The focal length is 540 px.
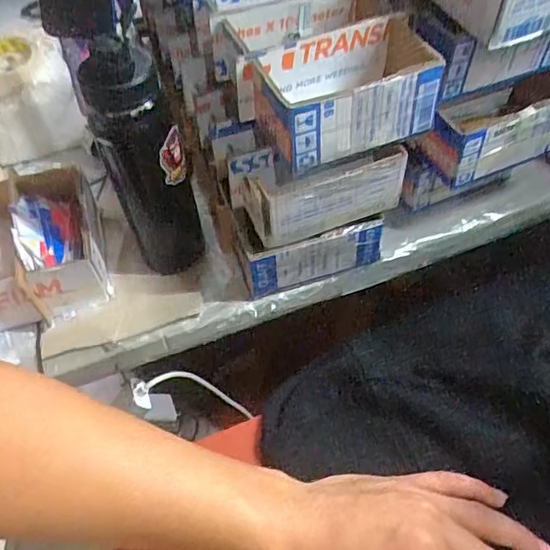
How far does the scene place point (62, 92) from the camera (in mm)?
710

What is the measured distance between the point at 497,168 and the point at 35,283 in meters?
0.52

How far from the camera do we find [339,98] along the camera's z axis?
0.45 m

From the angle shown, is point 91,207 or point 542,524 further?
point 91,207

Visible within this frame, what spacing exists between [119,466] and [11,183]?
0.49 metres

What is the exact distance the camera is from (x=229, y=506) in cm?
29.4

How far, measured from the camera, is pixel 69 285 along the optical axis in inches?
23.01

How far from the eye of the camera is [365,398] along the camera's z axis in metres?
0.38

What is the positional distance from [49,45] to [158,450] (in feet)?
2.11

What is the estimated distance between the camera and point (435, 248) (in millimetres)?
671

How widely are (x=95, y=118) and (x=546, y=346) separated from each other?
1.339ft

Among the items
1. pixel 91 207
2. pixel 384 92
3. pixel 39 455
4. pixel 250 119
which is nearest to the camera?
pixel 39 455

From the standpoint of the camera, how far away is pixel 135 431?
30.5 centimetres

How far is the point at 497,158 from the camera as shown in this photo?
592 mm

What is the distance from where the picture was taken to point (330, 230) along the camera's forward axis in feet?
1.86

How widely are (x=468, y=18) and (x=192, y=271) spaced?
1.290ft

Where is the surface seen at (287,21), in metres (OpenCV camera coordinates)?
(0.013, -0.263, 0.560)

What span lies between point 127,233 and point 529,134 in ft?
1.66

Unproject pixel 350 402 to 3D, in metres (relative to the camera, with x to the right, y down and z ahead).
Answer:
(0.053, 0.088, 0.376)

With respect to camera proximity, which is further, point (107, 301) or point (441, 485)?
point (107, 301)

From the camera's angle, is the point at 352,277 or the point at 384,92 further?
the point at 352,277

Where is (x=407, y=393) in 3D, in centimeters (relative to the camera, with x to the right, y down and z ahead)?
(9.2, 8.1, 37.3)

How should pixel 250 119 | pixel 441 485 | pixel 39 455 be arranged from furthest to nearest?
pixel 250 119
pixel 441 485
pixel 39 455
